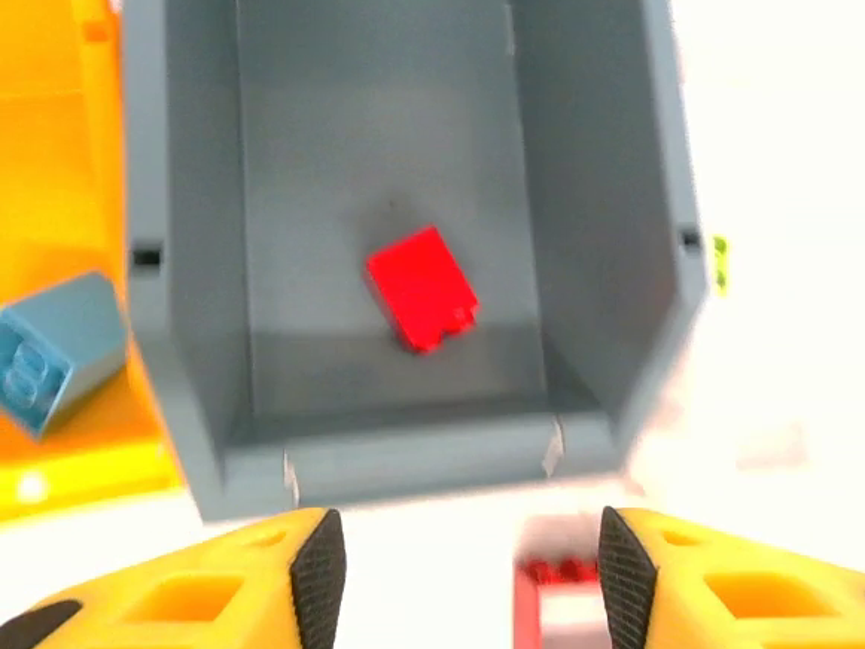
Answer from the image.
Stitching this image onto the left end of a panorama, would the small orange-yellow bin seen at <54, 183> sit nearer the stitch line than the far edge?
Answer:
No.
To blur out the part of the small orange-yellow bin seen at <54, 183> for privacy, which half of the image should I blur, right or left?
Answer:
Left.
